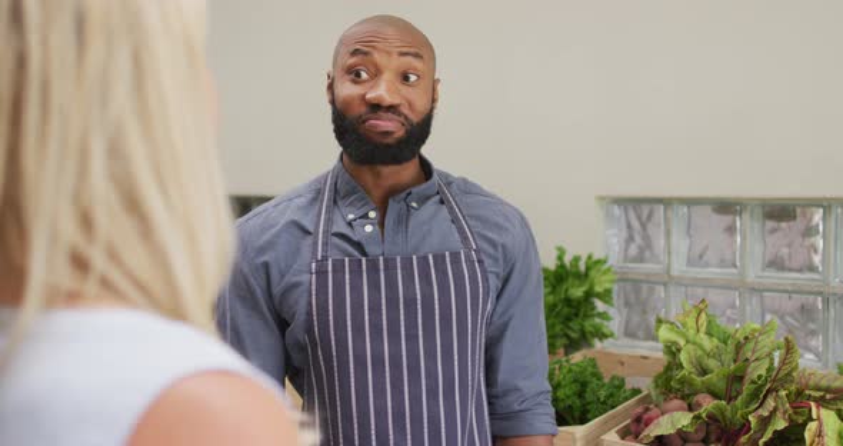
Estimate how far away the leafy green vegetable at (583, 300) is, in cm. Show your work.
Edges: (562, 247), (563, 355)
True size ≈ 36.9 cm
Apparent size = √((563 − 562)² + (355 − 247)²) = 108 px
Focal length ≈ 800 px
Distance = focal length × true size ÷ apparent size = 800 × 36.9 ÷ 108 = 273.3 cm
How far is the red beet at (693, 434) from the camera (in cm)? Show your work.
Edges: (683, 439), (706, 427)
True size ≈ 6.5 cm
Apparent size = √((706 − 683)² + (439 − 427)²) = 26 px
Distance = focal length × true size ÷ apparent size = 800 × 6.5 ÷ 26 = 200.0 cm
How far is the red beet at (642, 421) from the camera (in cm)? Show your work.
Edges: (631, 435), (658, 408)
True size ≈ 10.0 cm
Apparent size = √((658 − 631)² + (435 − 408)²) = 38 px
Distance = focal length × true size ÷ apparent size = 800 × 10.0 ÷ 38 = 210.5 cm
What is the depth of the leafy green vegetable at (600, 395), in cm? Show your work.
Edges: (551, 391), (641, 391)
True size ≈ 26.2 cm
Apparent size = 641 − 551 = 90 px
Distance = focal length × true size ÷ apparent size = 800 × 26.2 ÷ 90 = 232.9 cm
